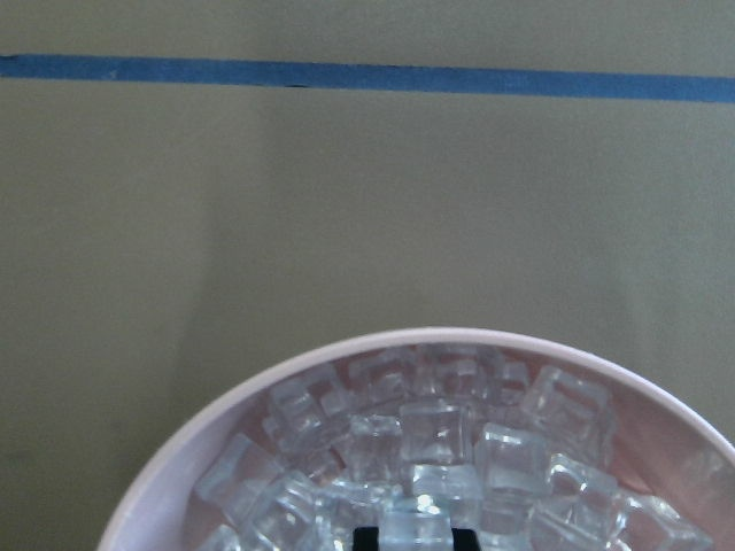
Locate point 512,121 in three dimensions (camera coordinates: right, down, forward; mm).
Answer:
(60, -64, 223)

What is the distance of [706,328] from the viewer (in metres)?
0.23

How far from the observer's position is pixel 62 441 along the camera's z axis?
24.2 centimetres

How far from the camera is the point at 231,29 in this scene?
22.2cm

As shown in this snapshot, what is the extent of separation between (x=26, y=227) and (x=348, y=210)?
0.14m

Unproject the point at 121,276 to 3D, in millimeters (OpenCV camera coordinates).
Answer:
(-109, 1, 234)

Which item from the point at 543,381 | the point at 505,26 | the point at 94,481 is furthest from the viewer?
the point at 94,481

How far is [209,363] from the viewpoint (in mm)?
237

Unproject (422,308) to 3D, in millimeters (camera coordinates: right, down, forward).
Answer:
(23, 15, 232)

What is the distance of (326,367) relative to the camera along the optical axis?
188 millimetres

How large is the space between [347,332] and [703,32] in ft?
0.64

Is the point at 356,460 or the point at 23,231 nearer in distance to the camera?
the point at 356,460

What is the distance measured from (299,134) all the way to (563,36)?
0.12 m

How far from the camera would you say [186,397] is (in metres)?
0.24

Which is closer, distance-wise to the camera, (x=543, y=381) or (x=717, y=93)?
(x=543, y=381)

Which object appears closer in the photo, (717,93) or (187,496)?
(187,496)

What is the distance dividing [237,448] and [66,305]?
10.9 cm

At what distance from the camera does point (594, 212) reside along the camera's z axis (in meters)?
0.23

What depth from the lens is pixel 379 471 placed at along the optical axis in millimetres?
185

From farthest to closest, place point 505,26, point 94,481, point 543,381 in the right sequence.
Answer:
point 94,481
point 505,26
point 543,381

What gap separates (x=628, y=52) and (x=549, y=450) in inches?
6.44

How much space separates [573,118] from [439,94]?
5.7 cm

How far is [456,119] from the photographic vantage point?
0.22 meters
